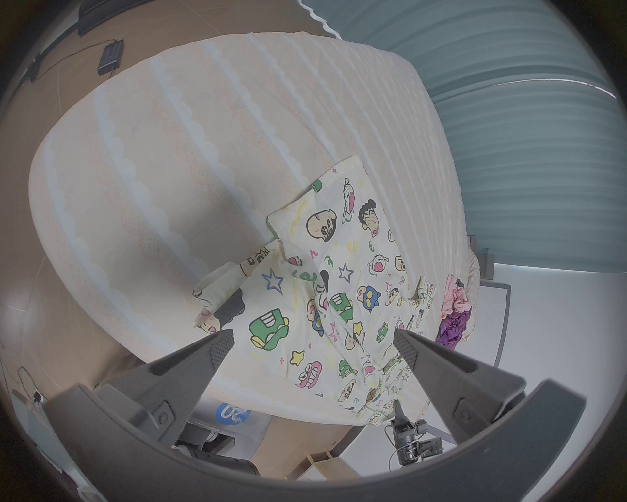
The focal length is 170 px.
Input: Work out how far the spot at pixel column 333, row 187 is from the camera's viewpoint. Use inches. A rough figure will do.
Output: 9 in.
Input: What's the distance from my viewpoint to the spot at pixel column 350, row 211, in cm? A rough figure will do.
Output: 25 cm.
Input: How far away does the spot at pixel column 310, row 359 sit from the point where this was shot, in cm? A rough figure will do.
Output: 20 cm.
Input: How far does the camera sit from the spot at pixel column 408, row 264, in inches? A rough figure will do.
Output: 15 in.
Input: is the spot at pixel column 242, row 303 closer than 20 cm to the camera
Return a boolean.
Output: True
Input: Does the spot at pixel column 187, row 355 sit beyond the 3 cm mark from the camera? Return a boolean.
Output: True
